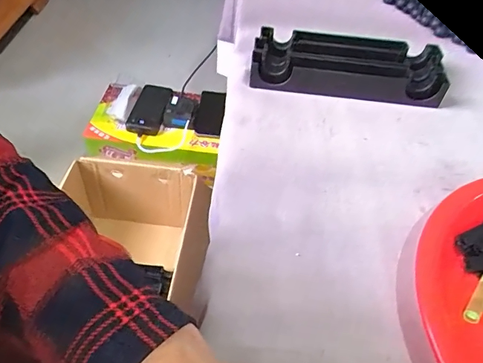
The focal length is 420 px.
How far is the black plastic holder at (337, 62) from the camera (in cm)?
45.3
